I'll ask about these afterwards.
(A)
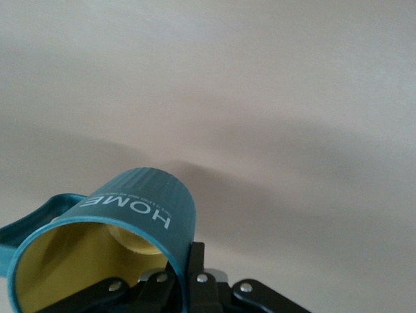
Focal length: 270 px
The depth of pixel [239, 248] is 30.8 centimeters.
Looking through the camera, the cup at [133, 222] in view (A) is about 11.6 centimeters away.
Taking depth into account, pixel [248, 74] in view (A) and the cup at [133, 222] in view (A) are 18.2 centimeters apart.
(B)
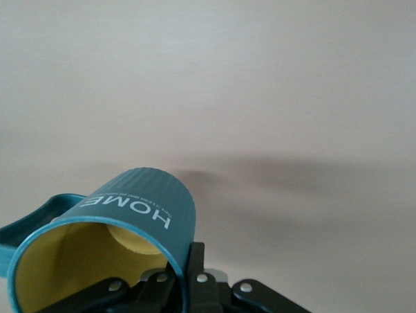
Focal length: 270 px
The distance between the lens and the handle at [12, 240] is 15.4 centimeters.
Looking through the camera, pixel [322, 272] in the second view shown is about 29.5 centimeters away.
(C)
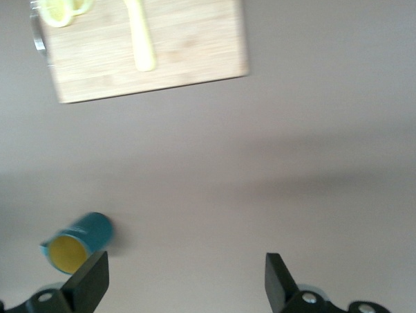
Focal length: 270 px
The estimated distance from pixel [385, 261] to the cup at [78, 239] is 55.9 centimeters.
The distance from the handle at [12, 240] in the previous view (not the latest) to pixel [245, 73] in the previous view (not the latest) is 22.7 centimeters.
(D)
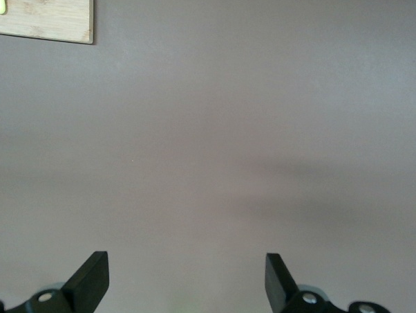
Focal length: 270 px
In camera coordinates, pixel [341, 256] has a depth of 60.8 centimeters.
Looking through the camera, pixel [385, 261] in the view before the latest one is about 49.1 centimeters away.
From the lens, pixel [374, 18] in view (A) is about 23.0 centimeters away.
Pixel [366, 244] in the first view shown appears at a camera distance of 29.9 centimeters.
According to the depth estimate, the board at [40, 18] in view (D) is 49.4 centimeters from the camera.
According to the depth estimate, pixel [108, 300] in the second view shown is 10.1 centimeters from the camera.
